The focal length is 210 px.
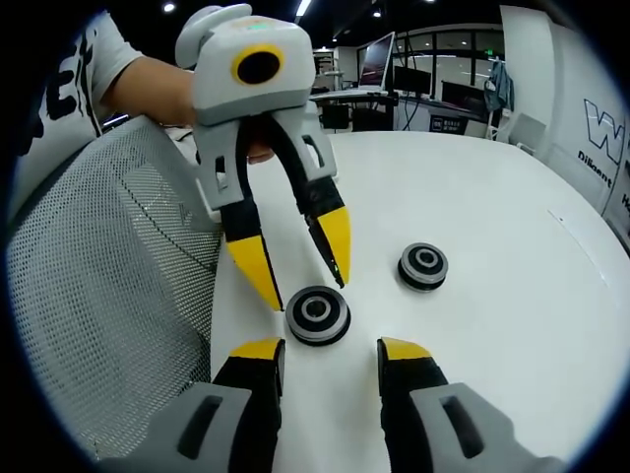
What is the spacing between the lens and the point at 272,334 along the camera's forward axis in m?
0.137

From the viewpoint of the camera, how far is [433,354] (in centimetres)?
11.4

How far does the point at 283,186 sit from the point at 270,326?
0.215 m

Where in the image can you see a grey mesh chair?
[109,297]

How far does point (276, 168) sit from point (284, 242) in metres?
0.204

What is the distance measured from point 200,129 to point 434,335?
214 millimetres

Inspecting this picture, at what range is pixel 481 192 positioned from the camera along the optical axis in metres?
0.267

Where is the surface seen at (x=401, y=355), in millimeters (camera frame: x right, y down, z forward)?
(35, 51, 79)

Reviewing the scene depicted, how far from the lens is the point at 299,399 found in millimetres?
102

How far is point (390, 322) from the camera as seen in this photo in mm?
138

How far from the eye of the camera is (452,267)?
167 millimetres

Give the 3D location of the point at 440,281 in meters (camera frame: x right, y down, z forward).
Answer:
(0.091, 0.031, 0.144)

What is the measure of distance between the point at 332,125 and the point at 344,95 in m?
2.928

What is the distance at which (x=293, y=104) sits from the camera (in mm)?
115

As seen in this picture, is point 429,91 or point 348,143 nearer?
point 348,143

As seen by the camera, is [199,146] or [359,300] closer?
[199,146]

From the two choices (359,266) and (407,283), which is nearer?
(407,283)

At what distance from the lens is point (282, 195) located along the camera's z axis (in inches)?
11.01
